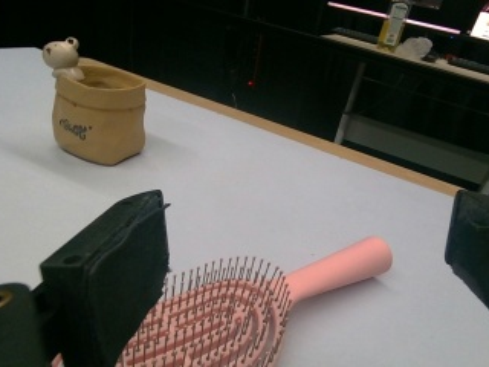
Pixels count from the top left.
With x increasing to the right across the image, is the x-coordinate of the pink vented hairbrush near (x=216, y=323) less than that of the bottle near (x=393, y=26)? Yes.
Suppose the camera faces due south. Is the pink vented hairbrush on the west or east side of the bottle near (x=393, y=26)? East.
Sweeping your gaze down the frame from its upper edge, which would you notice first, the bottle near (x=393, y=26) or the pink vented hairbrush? The bottle.
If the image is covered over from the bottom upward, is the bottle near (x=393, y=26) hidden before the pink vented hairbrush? No.
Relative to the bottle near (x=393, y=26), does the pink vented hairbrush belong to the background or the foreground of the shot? The foreground.
